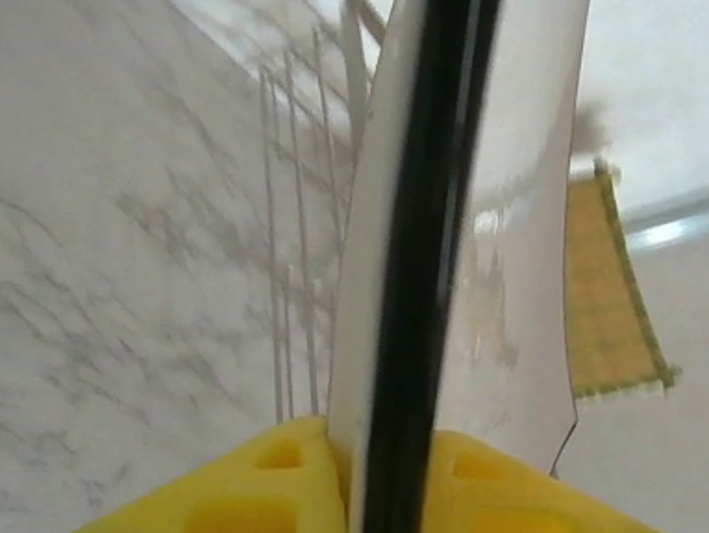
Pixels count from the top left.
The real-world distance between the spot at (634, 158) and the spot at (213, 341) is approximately 0.50 metres.
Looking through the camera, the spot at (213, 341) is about 0.43 metres away.
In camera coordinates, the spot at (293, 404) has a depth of 0.49 metres.
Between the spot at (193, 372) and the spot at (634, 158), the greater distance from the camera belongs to the spot at (634, 158).
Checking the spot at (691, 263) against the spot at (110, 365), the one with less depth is the spot at (110, 365).
